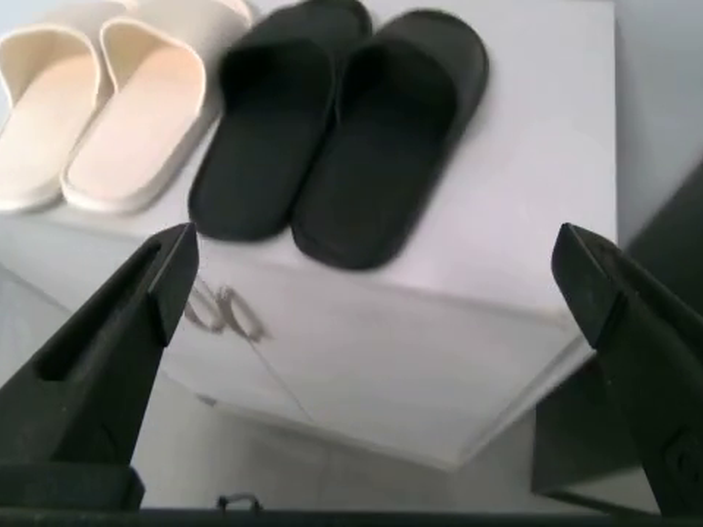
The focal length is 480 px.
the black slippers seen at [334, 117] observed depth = 0.354m
